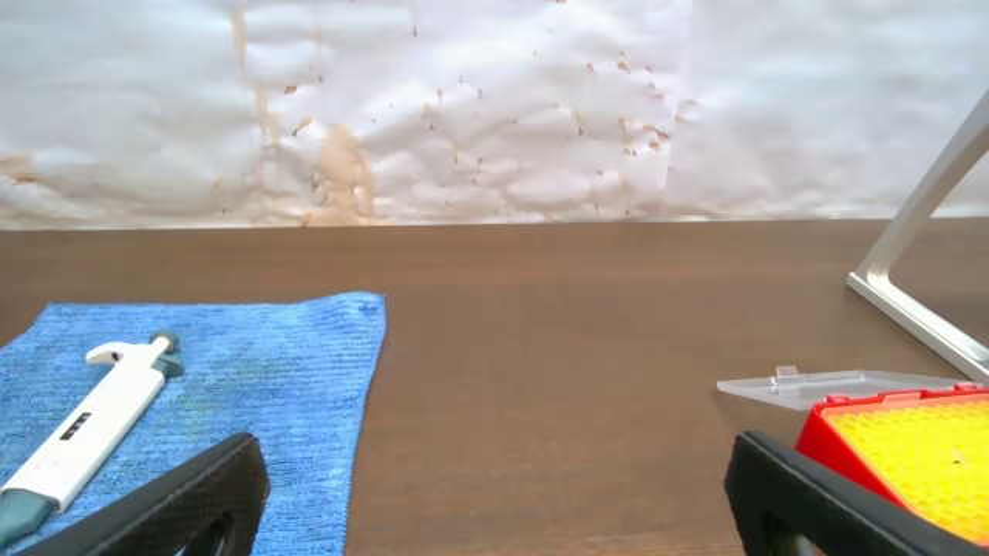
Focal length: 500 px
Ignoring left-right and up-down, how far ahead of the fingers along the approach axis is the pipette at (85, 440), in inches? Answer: 5.2 inches.
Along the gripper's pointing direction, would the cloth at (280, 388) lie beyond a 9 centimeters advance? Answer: Yep.
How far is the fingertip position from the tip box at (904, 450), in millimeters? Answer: 262 millimeters.
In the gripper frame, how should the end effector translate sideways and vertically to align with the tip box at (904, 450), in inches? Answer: 7.9 inches to the right, 4.4 inches down.
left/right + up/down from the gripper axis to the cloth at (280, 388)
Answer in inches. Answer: 6.2 inches to the left, 6.1 inches down.
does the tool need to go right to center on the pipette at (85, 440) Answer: Nope.
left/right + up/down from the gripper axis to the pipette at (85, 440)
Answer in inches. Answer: 9.5 inches to the left, 5.5 inches down.
